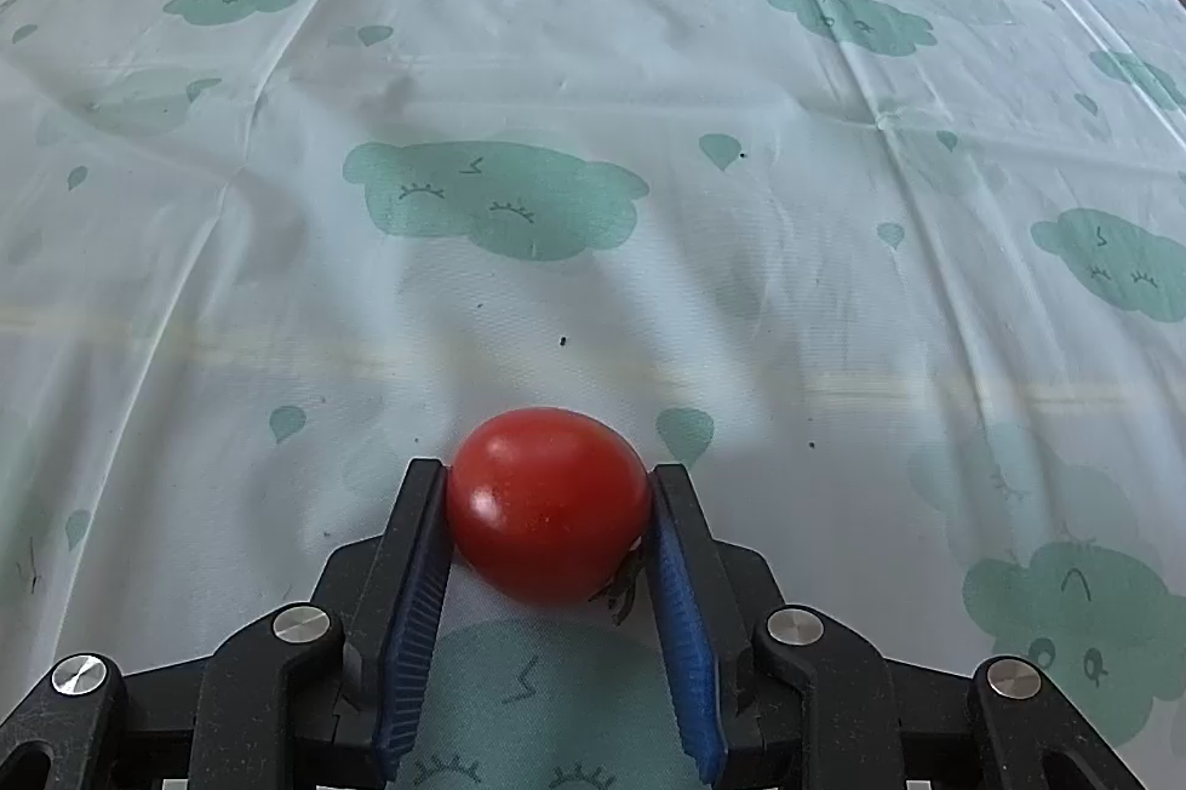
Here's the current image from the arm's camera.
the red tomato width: 1 inch.
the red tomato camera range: 4 inches.
